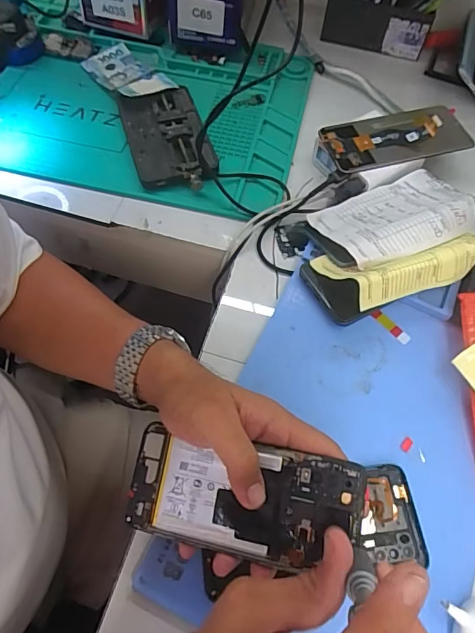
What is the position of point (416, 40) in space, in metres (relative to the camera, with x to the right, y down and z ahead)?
(0.241, -0.372, 0.605)

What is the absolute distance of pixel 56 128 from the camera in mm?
541

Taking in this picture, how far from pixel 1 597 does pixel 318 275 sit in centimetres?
37.0

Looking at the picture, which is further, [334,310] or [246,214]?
[246,214]

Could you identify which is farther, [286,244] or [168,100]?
[168,100]

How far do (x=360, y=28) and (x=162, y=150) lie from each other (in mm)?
339

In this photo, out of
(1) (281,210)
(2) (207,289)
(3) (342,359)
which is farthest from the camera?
(2) (207,289)

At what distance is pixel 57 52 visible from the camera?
59.6cm

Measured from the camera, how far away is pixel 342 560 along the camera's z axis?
225mm

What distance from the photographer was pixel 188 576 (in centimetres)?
32.2

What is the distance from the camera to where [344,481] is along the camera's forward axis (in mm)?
294

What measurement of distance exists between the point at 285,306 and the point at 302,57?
0.38 metres

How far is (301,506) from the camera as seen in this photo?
0.30 meters

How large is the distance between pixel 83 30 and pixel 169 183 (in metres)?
0.31

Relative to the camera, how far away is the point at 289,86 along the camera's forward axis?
584 millimetres

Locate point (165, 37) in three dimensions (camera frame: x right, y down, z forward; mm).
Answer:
(-98, -379, 611)

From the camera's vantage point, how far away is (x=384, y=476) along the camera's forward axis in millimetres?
352

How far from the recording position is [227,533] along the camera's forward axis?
30.0 cm

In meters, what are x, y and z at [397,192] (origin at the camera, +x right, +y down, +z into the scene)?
(0.165, -0.129, 0.466)

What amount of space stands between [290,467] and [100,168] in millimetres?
382

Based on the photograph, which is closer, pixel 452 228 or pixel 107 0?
pixel 452 228

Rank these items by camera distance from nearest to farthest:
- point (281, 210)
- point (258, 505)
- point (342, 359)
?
1. point (258, 505)
2. point (342, 359)
3. point (281, 210)

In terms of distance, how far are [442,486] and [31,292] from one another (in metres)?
0.38
